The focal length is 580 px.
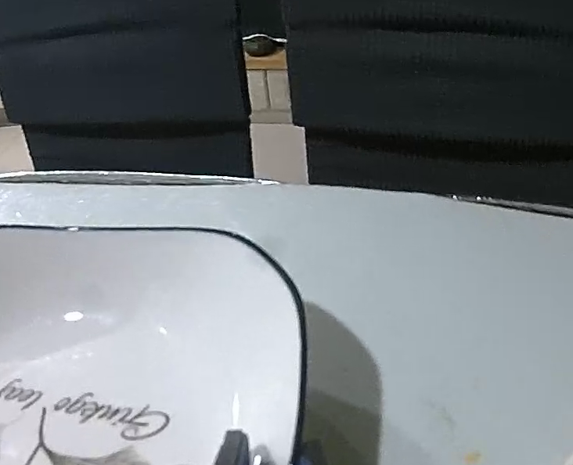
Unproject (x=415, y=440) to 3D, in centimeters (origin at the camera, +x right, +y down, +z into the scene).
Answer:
(4.7, 7.4, 19.7)

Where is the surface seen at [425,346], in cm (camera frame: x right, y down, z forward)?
(5.8, 4.6, 23.1)

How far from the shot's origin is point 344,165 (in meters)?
0.723

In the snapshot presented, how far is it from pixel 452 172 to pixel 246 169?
0.880ft

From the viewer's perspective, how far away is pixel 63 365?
193 millimetres

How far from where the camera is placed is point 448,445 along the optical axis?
0.194 metres

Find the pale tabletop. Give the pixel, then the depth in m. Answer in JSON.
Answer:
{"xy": [470, 290], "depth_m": 0.255}

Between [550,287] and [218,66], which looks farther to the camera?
[218,66]

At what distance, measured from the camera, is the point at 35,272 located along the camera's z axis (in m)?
0.201

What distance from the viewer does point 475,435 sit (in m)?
0.196

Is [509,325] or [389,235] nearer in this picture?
[509,325]

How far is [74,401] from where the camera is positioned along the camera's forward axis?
18.2cm

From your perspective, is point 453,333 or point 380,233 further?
point 380,233

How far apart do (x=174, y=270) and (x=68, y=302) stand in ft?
0.152

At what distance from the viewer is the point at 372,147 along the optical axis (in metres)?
0.698

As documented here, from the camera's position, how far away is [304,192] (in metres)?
0.323

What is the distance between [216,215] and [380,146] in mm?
420

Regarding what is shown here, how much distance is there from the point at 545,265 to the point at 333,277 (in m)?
0.105
